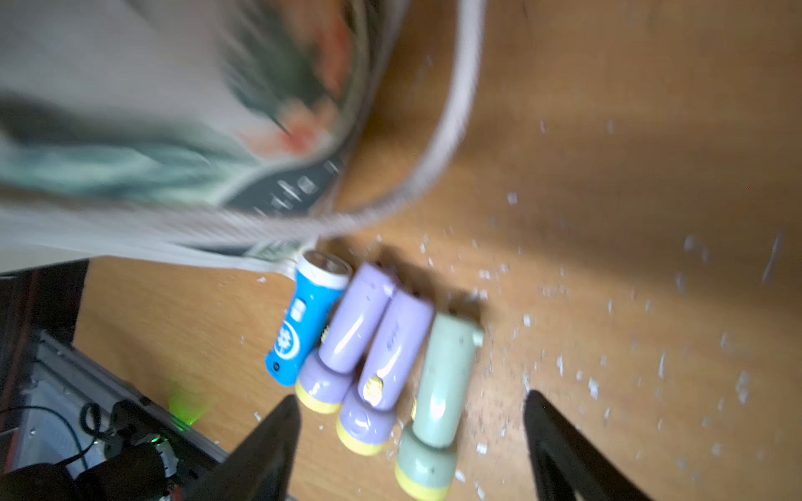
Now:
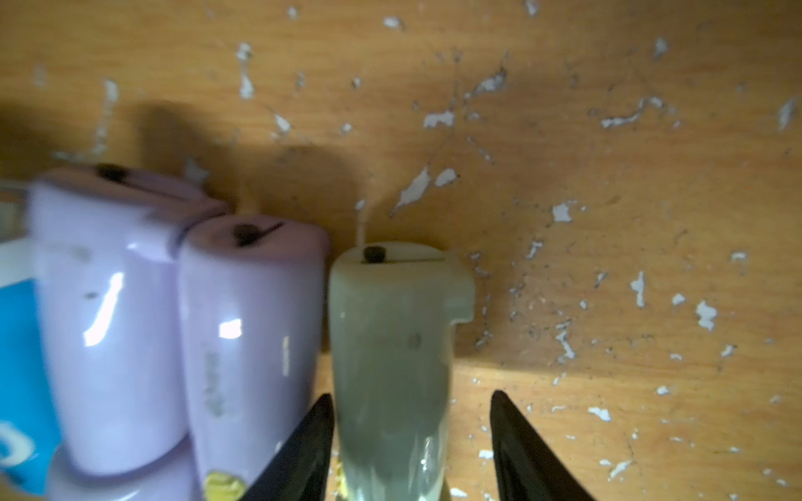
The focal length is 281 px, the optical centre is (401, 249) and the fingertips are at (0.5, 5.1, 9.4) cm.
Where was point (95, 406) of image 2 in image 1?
[345, 338]
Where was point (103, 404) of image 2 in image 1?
[348, 338]
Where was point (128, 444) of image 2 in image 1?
[343, 358]
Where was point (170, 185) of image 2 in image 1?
[390, 272]
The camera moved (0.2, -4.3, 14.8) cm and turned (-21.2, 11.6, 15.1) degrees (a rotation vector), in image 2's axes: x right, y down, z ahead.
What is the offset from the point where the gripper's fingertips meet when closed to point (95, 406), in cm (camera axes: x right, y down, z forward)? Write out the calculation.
In image 1: (345, 338)
Lens distortion: small
Without the rotation = (345, 338) rotated by (21.2, -11.6, -15.1) degrees = (300, 253)
Parallax in x = 300 − 95 = 205 px
Pixels from centre = 300 − 401 = -101 px
Depth = (focal length × move right − pixels from centre × move ahead) / parallax = (281 × 0.2 − (-101) × 14.8) / 205 = (56.2 − (-1494.8)) / 205 = 1551 / 205 = 7.6 cm
Right of the camera ≈ -8.3 cm
Down from the camera ≈ 3.9 cm
From the fingertips = (right, down, depth) − fingertips = (-8.3, 3.9, 7.6) − (0.5, 5.1, 9.4) = (-8.8, -1.2, -1.8) cm
Would closing now pinch that exact spot? no
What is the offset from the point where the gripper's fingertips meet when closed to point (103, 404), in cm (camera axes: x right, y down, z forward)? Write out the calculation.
In image 1: (348, 338)
Lens distortion: small
Without the rotation = (348, 338) rotated by (21.2, -11.6, -15.1) degrees = (303, 252)
Parallax in x = 303 − 103 = 200 px
Pixels from centre = 303 − 401 = -98 px
Depth = (focal length × move right − pixels from centre × move ahead) / parallax = (281 × 0.2 − (-98) × 14.8) / 200 = (56.2 − (-1450.4)) / 200 = 1506.6 / 200 = 7.5 cm
Right of the camera ≈ -7.9 cm
Down from the camera ≈ 3.9 cm
From the fingertips = (right, down, depth) − fingertips = (-7.9, 3.9, 7.5) − (0.5, 5.1, 9.4) = (-8.4, -1.2, -1.9) cm
Would closing now pinch that exact spot? no
